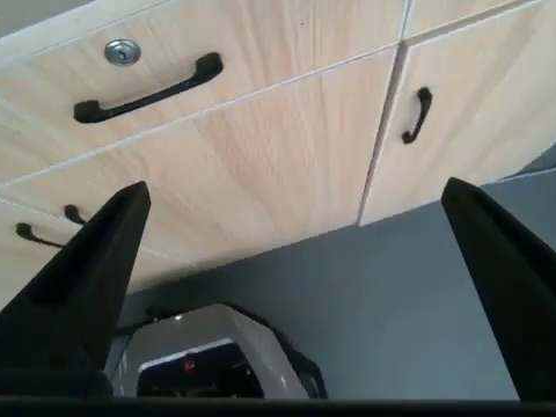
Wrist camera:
(1) What depth does the camera see point <349, 83> at?
Solution: 15.8 inches
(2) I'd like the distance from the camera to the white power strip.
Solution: white power strip not found
(3) What's the distance from my viewpoint to point <226, 45>?
Solution: 11.5 inches
(4) Point to a round lock, then give the depth in inches.
Solution: <119, 51>, 10.4 inches
